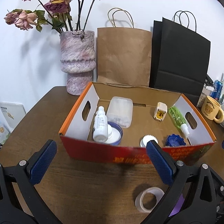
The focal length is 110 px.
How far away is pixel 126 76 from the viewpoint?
371 mm

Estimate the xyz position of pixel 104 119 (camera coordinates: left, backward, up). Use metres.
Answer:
(0.015, -0.219, -0.015)

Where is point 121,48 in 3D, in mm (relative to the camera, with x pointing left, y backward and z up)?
(-39, -325, 222)

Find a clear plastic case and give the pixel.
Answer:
[120,111]

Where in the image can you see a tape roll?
(149, 199)

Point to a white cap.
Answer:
[147, 139]

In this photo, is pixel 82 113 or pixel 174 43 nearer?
pixel 82 113

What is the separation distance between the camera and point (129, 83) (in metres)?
0.381

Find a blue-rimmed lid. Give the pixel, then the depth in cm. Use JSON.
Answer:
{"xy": [116, 133], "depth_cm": 23.3}

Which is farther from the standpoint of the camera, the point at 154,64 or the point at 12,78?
the point at 12,78

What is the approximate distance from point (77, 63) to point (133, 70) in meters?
0.198

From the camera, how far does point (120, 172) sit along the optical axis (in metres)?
0.173

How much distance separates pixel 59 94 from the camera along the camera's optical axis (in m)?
0.387

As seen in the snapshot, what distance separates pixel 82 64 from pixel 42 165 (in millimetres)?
315

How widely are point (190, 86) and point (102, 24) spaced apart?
0.425 meters

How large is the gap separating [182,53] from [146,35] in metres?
0.143

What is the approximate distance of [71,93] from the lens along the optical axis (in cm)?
37.7

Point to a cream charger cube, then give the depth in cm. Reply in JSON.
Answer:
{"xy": [160, 113], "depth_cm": 28.7}

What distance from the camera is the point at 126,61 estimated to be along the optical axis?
1.128 ft

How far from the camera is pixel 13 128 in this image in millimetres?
717

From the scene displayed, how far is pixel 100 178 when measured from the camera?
15.9cm

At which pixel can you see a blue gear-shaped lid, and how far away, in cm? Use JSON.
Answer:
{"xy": [175, 139], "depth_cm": 21.7}

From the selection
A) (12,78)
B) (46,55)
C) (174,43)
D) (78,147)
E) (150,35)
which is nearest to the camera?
(78,147)
